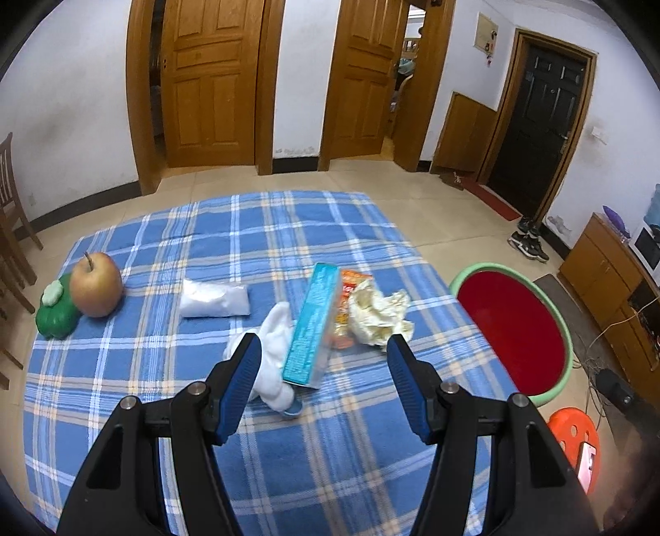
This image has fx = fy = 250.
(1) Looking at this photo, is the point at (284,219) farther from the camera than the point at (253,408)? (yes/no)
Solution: Yes.
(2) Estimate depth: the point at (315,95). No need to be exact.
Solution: The photo places the point at (315,95) at a depth of 5 feet.
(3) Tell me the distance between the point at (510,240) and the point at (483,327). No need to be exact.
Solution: Between the point at (510,240) and the point at (483,327), the distance is 5 feet.
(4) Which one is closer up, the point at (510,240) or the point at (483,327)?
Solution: The nearer to the camera, of the point at (510,240) and the point at (483,327), is the point at (483,327).
